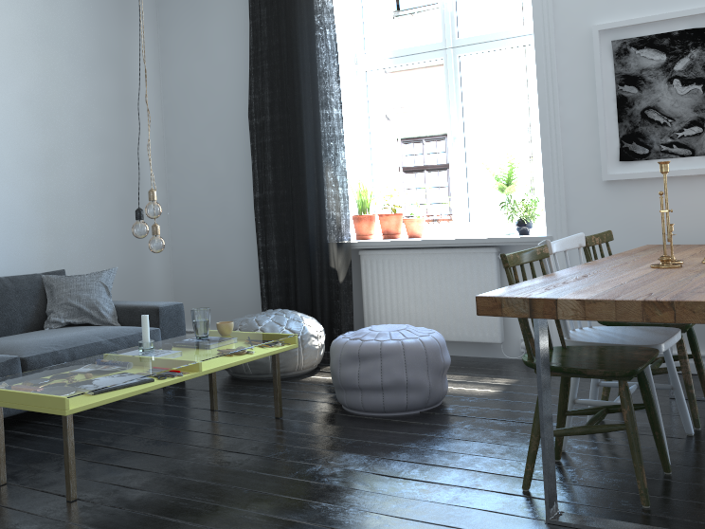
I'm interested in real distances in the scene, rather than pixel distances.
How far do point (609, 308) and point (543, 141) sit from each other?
267 centimetres

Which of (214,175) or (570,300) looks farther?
(214,175)

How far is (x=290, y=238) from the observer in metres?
5.85

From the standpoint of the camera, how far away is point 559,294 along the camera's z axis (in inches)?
102

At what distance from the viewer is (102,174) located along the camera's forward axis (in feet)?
20.0

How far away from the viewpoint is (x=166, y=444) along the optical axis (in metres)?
3.81

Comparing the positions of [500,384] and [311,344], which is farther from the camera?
[311,344]

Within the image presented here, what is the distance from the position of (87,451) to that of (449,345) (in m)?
2.56

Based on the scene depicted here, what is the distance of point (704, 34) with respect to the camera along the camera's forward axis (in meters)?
4.41

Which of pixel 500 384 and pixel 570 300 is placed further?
pixel 500 384

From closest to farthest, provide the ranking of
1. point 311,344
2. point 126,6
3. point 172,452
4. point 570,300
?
point 570,300, point 172,452, point 311,344, point 126,6

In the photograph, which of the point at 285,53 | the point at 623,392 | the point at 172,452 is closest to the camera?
the point at 623,392

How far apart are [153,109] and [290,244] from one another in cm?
171

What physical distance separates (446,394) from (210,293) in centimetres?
261

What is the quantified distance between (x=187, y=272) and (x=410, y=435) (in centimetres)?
332

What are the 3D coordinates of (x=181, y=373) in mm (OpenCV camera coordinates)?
(-717, 451, 3531)

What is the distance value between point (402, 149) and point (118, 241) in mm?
2225

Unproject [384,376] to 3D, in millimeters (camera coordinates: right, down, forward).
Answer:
(150, 532, 4057)

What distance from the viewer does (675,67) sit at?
4.52m

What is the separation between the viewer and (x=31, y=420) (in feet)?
14.4

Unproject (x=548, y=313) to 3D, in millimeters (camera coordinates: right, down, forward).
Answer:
(582, 143, 2524)

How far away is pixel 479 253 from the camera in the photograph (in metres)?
5.27

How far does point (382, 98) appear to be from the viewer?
607 centimetres
